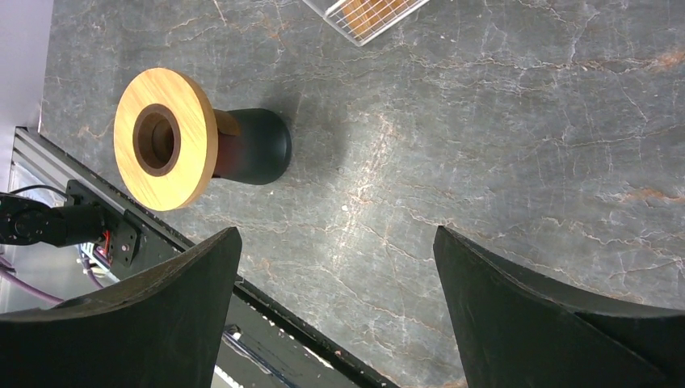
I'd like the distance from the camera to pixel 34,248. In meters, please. 0.692
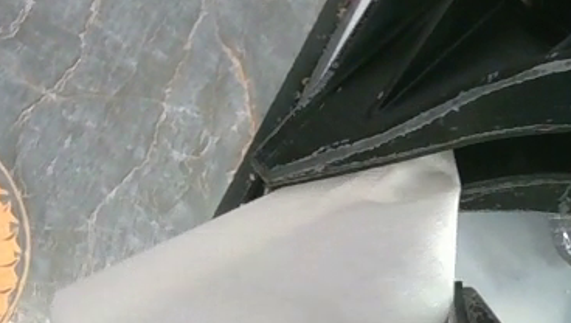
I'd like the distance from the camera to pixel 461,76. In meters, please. 0.155
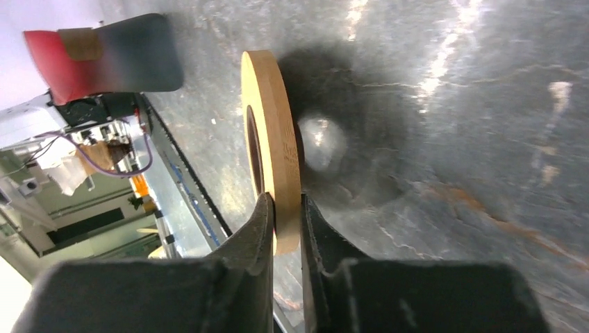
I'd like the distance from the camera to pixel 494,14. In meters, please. 0.090
